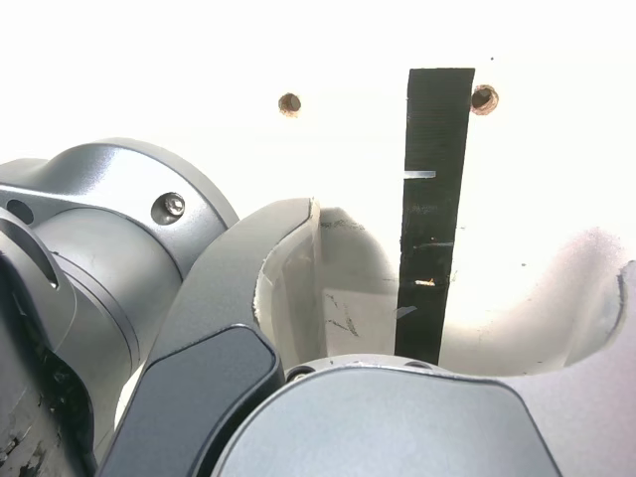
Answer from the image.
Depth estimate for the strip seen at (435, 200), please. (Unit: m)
0.145 meters
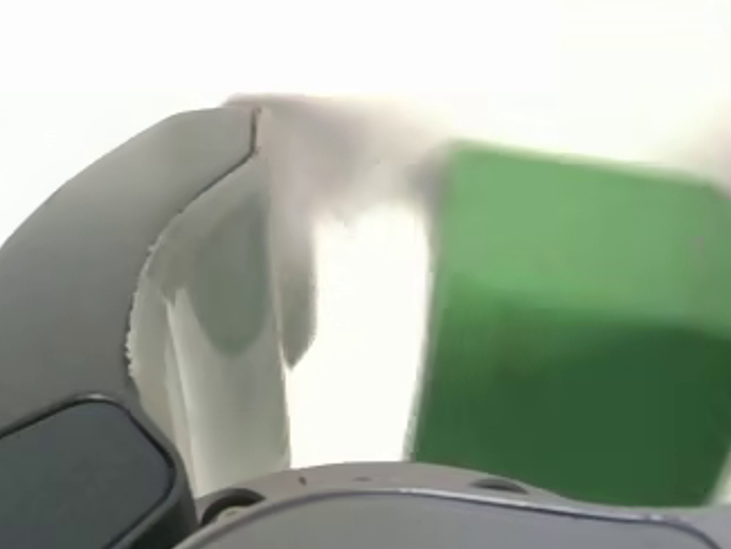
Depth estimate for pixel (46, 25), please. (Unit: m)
0.138 meters
